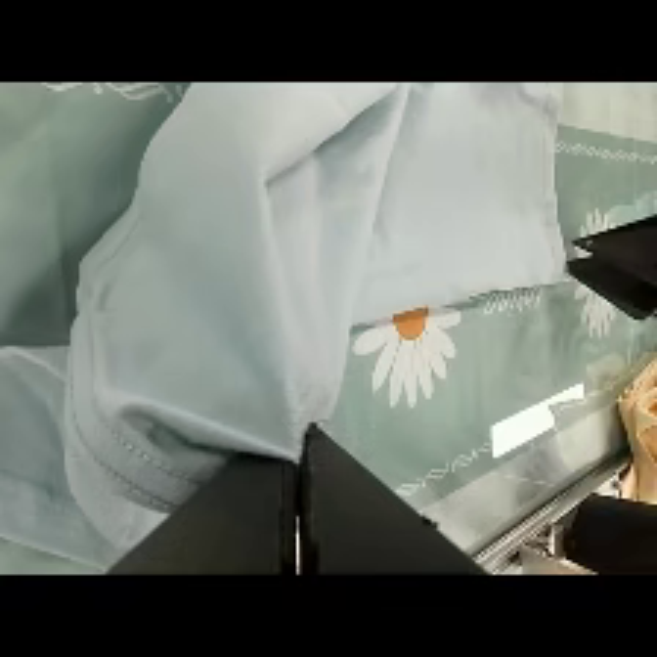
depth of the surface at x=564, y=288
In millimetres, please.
The surface at x=564, y=288 sits about 626 millimetres away.
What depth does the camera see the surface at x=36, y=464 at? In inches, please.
I'd estimate 10.4 inches.
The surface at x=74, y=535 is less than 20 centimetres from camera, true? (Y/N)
N
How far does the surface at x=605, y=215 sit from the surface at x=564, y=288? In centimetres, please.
I'd say 11.9 centimetres.
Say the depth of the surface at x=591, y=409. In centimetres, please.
67.8 centimetres from the camera.
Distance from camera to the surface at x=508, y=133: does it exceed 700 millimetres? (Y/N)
N
